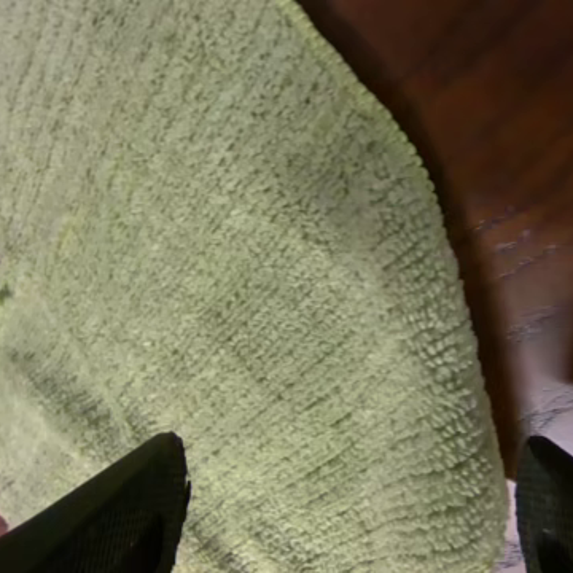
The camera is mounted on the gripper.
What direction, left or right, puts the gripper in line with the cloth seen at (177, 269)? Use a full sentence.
In this image, the cloth seen at (177, 269) sits on the gripper's left.
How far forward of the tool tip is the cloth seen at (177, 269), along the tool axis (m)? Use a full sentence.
Moving straight along its axis, the tool tip reaches the level of the cloth seen at (177, 269) after 0.064 meters.
